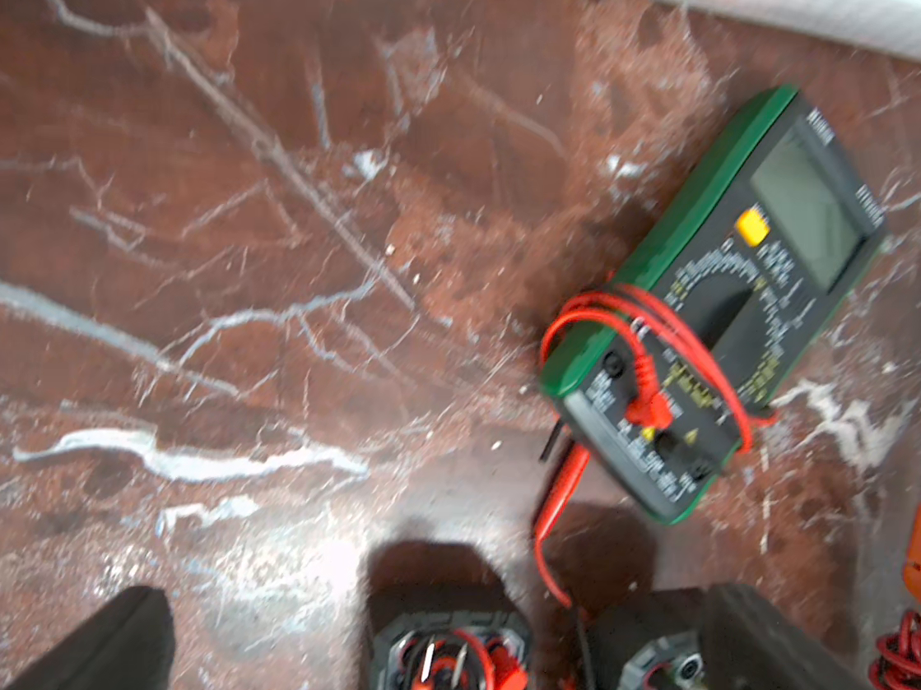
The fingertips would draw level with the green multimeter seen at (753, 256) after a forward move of 14.7 centimetres.
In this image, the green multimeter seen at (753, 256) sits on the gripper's right.
